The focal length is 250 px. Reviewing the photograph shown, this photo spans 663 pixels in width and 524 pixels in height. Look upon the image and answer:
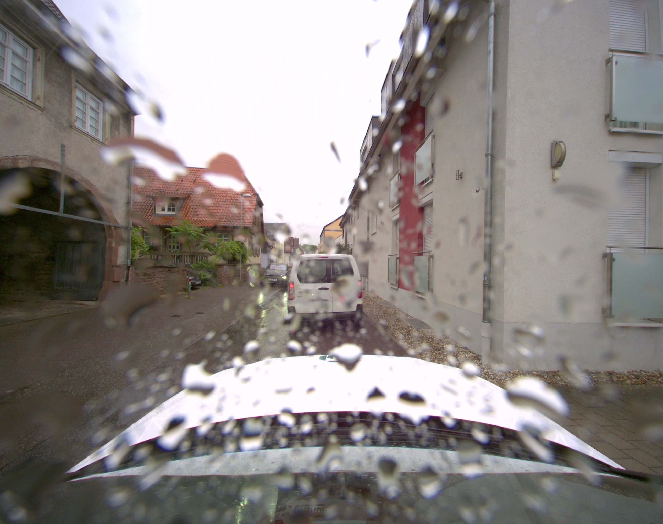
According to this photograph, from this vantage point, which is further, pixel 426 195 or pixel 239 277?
pixel 239 277

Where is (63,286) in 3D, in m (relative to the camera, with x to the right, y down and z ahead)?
(-8.91, 0.83, 8.11)

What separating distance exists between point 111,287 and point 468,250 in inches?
417

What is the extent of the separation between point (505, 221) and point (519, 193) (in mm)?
449

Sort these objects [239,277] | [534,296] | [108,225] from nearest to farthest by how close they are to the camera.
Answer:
[534,296] < [108,225] < [239,277]

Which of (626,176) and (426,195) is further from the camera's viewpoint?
(426,195)

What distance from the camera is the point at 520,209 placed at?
369 cm

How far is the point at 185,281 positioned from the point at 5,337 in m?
7.46

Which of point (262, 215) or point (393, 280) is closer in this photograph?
point (393, 280)

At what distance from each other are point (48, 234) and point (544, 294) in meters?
13.5

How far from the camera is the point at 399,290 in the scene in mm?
8458

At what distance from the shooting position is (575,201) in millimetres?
3764

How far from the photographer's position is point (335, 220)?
179 feet

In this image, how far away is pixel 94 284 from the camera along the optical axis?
821cm

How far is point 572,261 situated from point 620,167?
1.76 metres

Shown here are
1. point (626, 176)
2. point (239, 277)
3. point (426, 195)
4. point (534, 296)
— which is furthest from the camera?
point (239, 277)

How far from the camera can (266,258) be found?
36.4 m

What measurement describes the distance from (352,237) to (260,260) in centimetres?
1140

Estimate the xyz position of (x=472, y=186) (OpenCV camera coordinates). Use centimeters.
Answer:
(242, -129, 441)

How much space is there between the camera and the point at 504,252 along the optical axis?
3.70 m

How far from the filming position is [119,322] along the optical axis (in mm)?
5985

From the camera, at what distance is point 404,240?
798cm

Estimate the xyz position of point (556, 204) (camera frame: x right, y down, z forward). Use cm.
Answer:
(334, -84, 376)
